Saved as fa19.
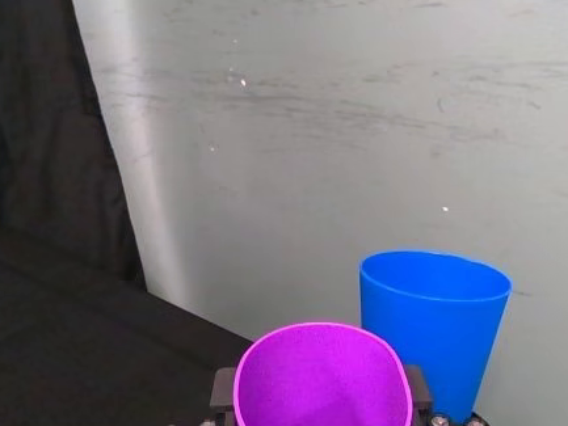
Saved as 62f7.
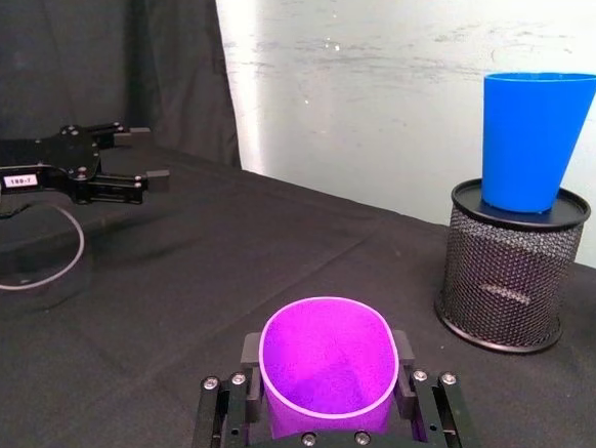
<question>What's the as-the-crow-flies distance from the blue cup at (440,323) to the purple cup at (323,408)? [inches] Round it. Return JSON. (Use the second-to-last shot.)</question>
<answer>{"estimate_in": 3}</answer>
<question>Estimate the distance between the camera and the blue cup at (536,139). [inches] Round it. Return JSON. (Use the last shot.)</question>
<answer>{"estimate_in": 9}</answer>
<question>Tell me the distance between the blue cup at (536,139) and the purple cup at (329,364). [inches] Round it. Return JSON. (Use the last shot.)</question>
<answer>{"estimate_in": 7}</answer>
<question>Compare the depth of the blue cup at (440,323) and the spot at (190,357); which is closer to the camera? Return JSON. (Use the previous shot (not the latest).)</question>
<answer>{"estimate": "blue cup at (440,323)"}</answer>
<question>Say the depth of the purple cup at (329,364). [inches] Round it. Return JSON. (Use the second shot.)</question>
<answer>{"estimate_in": 7}</answer>
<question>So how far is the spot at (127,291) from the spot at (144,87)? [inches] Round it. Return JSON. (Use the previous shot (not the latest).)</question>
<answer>{"estimate_in": 19}</answer>
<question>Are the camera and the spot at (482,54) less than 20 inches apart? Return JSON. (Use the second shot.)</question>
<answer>{"estimate": false}</answer>
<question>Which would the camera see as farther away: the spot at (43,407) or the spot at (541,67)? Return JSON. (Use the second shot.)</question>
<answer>{"estimate": "spot at (541,67)"}</answer>
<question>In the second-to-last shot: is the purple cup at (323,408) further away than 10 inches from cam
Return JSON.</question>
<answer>{"estimate": false}</answer>
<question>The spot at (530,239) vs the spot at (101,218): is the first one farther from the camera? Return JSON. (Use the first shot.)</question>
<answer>{"estimate": false}</answer>
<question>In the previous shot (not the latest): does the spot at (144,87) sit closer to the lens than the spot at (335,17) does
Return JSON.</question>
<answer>{"estimate": false}</answer>
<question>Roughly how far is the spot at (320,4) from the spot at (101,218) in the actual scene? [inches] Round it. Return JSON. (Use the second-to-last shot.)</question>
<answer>{"estimate_in": 21}</answer>
